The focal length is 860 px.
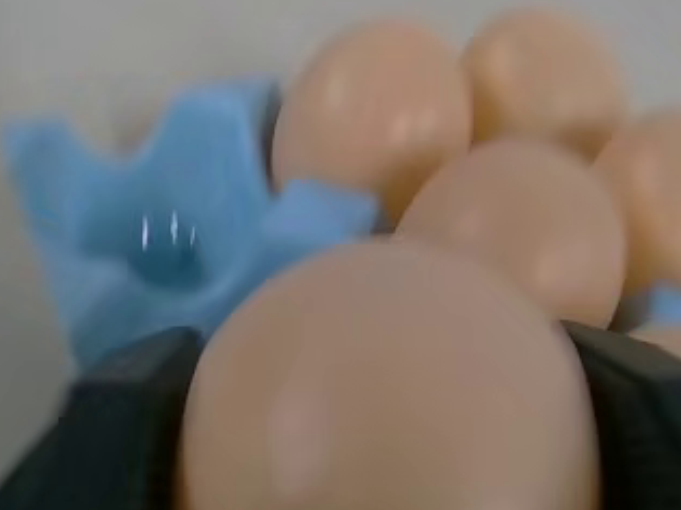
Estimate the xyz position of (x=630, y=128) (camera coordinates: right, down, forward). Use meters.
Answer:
(0.058, -0.026, 0.175)

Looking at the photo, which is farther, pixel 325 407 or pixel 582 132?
pixel 582 132

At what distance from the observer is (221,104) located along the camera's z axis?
0.599ft

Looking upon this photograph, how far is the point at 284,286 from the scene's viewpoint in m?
0.084

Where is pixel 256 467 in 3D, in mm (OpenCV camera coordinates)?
(-7, 18, 71)

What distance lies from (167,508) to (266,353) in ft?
0.054

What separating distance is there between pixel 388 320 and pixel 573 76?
0.132m

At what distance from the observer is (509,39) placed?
195 mm

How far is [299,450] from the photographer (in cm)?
7.0

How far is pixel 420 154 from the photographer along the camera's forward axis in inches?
6.63

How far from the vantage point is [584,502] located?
75 millimetres

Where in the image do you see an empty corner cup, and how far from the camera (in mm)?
(150, 243), 175 mm

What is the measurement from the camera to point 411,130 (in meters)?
0.170

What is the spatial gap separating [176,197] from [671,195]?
9.8cm

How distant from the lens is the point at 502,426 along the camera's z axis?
0.235 feet

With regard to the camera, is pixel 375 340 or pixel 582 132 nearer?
pixel 375 340

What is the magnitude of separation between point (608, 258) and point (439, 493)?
9.0 centimetres
